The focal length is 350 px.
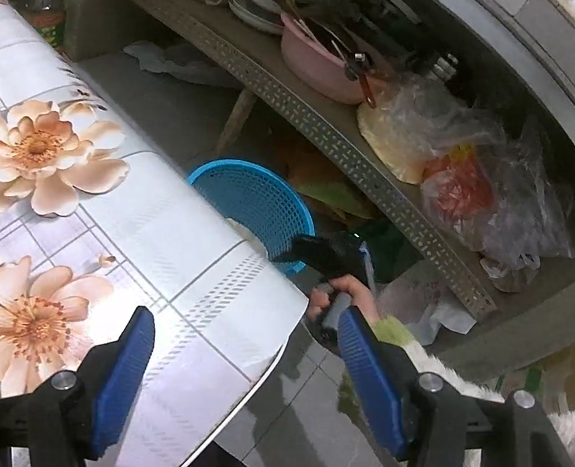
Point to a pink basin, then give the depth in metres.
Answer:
(320, 61), 0.573 metres

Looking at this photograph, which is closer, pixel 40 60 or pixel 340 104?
pixel 40 60

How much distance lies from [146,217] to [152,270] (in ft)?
0.119

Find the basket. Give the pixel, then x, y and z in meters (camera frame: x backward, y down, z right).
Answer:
(253, 201), at (-0.745, -0.070, -0.073)

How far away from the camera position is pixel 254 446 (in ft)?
1.937

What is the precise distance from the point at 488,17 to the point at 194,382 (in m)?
0.503

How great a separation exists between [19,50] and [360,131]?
56.8cm

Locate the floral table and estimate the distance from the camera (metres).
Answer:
(152, 245), 0.191 metres

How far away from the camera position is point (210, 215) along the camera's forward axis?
0.230 m

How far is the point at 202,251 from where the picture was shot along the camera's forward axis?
20.5 cm

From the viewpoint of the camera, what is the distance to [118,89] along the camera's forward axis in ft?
2.953

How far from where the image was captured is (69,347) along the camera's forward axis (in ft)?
0.457

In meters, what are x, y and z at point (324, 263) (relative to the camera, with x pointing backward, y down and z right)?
(-0.516, 0.045, 0.055)

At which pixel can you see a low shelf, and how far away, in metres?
(298, 111), 0.622 metres

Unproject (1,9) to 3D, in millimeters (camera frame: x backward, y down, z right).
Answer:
(-236, -274, -330)

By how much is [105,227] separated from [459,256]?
591 millimetres

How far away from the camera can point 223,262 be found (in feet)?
0.686

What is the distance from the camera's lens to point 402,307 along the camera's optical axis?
0.793 meters

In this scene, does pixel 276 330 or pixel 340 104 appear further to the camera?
pixel 340 104

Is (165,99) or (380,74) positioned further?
(165,99)

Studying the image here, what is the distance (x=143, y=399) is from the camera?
0.145 m
